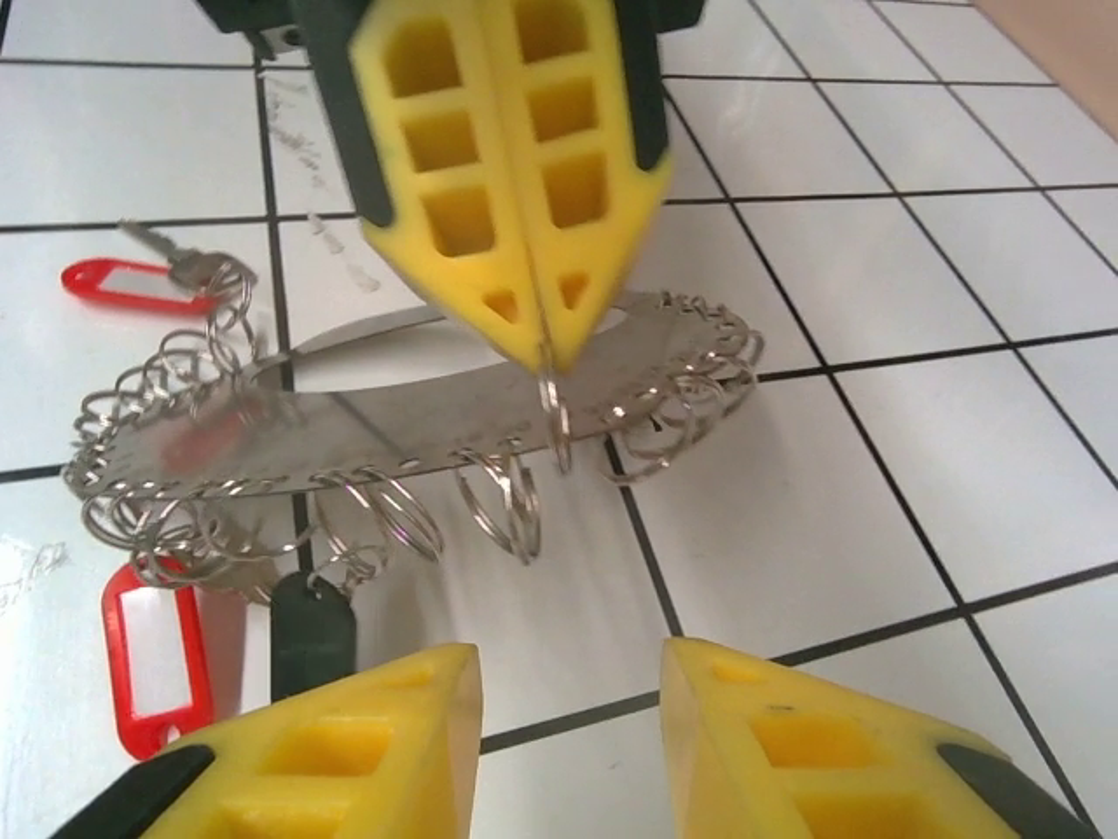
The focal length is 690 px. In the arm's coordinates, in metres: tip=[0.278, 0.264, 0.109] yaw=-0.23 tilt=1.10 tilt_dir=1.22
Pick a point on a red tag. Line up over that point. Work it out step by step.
Red tag: pixel (123, 284)
Spot straight below the gripper: (486, 791)
Error right in the image ≈ -0.131 m
Error up in the image ≈ 0.149 m
Image right, in the arm's axes = (cos(yaw), sin(yaw)) = (cos(-0.23), sin(-0.23)) = (0.974, -0.228)
Image up, in the arm's axes = (-sin(yaw), cos(yaw)) = (0.228, 0.974)
Move = error right × image right + error up × image up = -0.131 × (0.974, -0.228) + 0.149 × (0.228, 0.974) = (-0.094, 0.175) m
Target = tip + move = (0.278, 0.264) + (-0.094, 0.175) = (0.184, 0.439) m
Length of the move = √((-0.094)² + 0.175²) = 0.199 m
Lined up to begin with (within 0.02 m)? 0.199 ≥ 0.02, so no
